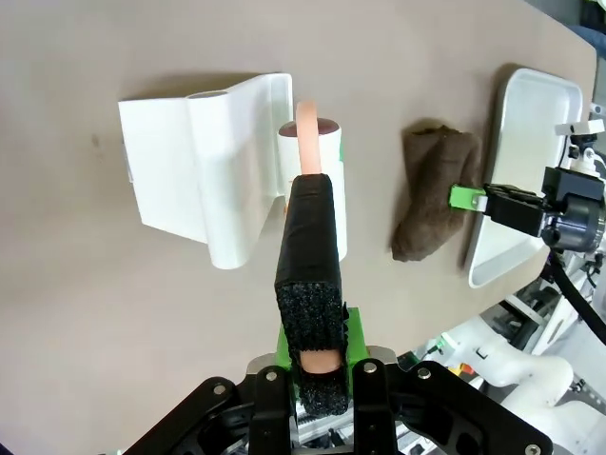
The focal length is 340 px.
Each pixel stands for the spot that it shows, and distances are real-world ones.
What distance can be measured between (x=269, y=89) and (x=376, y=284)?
29.1 cm

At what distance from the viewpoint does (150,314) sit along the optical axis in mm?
313

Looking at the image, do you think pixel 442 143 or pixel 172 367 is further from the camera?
pixel 172 367

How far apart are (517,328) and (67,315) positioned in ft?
8.13

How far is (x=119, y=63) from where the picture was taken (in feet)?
0.68

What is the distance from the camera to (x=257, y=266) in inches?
13.60

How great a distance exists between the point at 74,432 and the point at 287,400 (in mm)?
447

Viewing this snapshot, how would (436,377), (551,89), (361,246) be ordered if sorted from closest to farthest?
(436,377) < (361,246) < (551,89)

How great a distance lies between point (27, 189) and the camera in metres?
0.21

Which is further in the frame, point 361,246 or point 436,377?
point 361,246

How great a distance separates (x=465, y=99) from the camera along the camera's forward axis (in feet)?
1.21

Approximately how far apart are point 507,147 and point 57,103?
549mm

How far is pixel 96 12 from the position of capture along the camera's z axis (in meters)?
0.18

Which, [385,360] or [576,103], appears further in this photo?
[576,103]

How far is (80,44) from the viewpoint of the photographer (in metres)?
0.18

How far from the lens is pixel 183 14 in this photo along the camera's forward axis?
210 mm

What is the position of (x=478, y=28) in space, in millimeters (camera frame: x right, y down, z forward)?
(209, -244, 328)

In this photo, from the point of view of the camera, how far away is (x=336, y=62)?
0.28 metres

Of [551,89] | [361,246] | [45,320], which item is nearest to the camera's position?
[45,320]

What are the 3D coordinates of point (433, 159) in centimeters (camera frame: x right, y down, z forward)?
(13.5, -7.2, 33.5)

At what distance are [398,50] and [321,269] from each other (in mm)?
286

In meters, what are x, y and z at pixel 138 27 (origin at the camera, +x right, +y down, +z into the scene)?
(-0.119, -0.146, 0.200)

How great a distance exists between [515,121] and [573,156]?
16.0 cm
